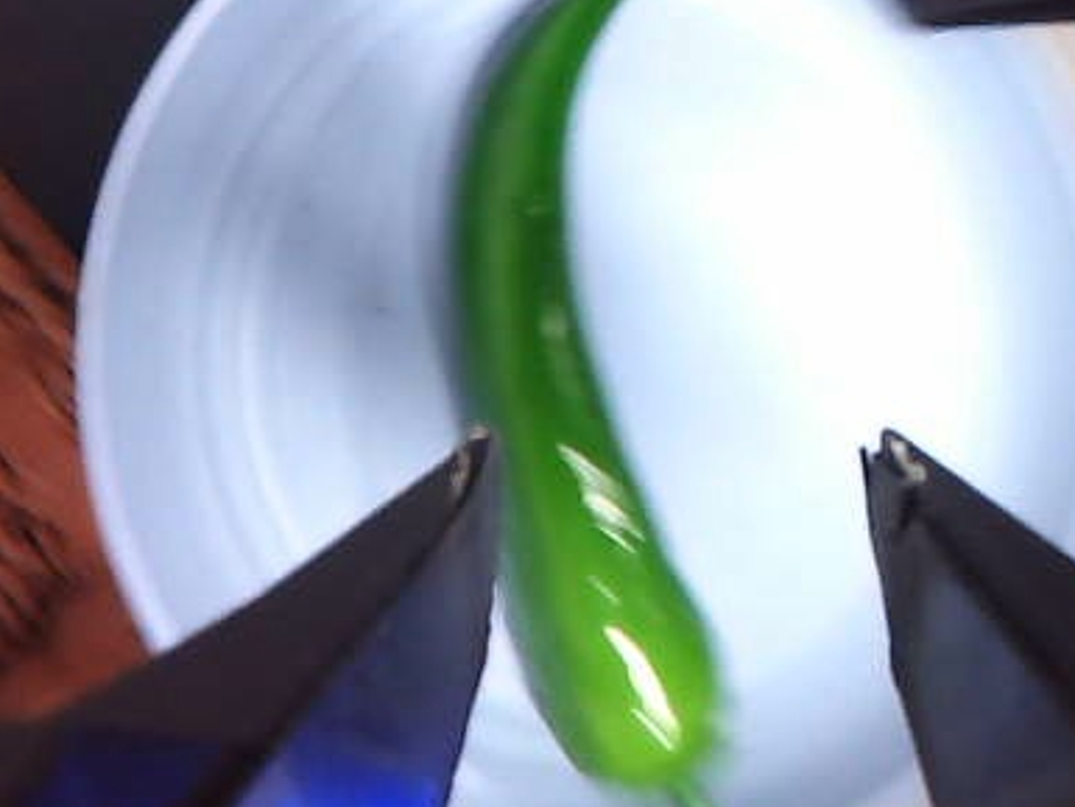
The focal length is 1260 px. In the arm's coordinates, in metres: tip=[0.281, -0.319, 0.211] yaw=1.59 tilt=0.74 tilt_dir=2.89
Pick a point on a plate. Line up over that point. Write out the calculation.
Plate: pixel (850, 230)
Spot straight below the gripper: (535, 574)
Error right in the image ≈ 0.088 m
Error up in the image ≈ 0.094 m
Image right, in the arm's axes = (cos(yaw), sin(yaw)) = (cos(1.59), sin(1.59)) = (-0.019, 1.000)
Image up, in the arm's axes = (-sin(yaw), cos(yaw)) = (-1.000, -0.019)
Move = error right * image right + error up * image up = 0.088 * (-0.019, 1.000) + 0.094 * (-1.000, -0.019) = (-0.096, 0.086) m
Goal = tip + move = (0.281, -0.319) + (-0.096, 0.086) = (0.185, -0.233) m
Distance to move = sqrt((-0.096)^2 + 0.086^2) = 0.129 m
Already lined up (within 0.02 m)? 0.129 >= 0.02, so no
